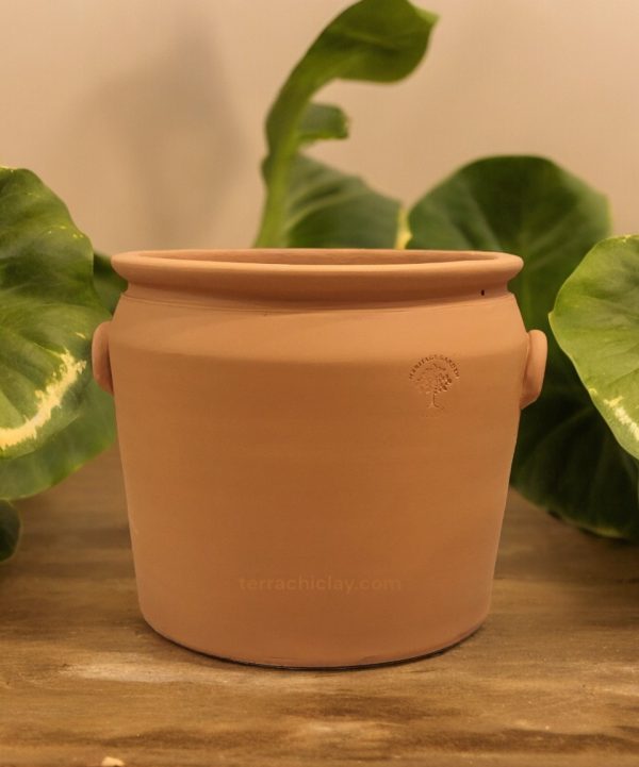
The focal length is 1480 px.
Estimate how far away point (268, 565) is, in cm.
84.2
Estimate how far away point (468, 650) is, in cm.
88.9
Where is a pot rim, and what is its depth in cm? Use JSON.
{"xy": [320, 273], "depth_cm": 80.5}
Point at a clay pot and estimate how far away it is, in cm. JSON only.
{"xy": [317, 444], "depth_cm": 82.0}
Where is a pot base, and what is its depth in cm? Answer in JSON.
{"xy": [323, 664], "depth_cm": 85.6}
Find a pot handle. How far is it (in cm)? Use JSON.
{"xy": [534, 367], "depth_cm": 89.7}
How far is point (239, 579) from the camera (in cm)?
84.8
